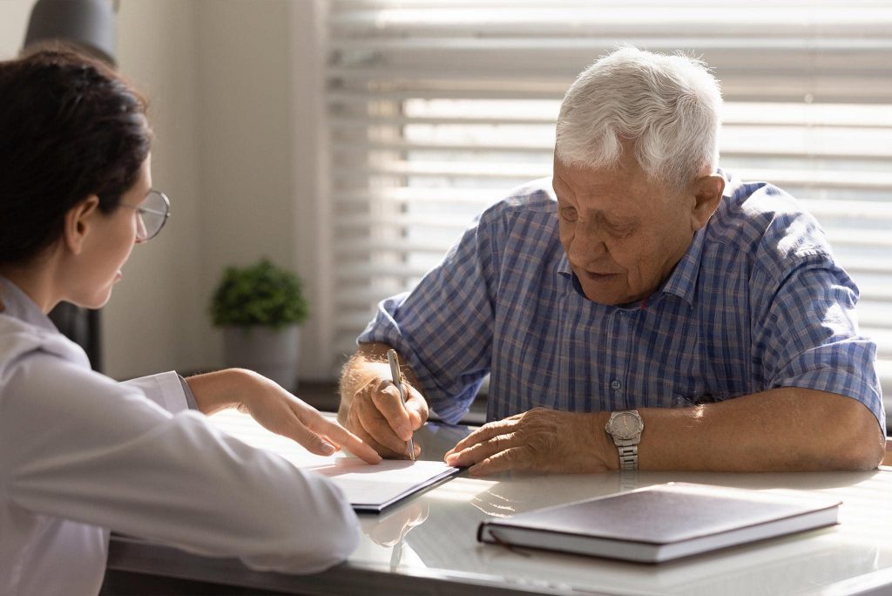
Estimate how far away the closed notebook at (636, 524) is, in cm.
189.8
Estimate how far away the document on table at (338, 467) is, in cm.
212.9
